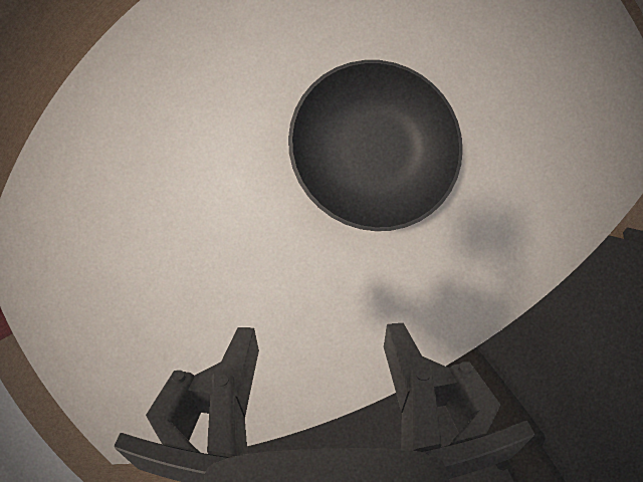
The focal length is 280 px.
Seen from the camera, the bowl at (375, 145) lies at a depth of 0.218 m.
From the lens, the surface at (493, 178) is about 0.220 m away.
The surface at (605, 206) is at a depth of 0.214 m.
The distance separating the surface at (525, 196) and the bowl at (375, 145) is roughly 0.159 m.
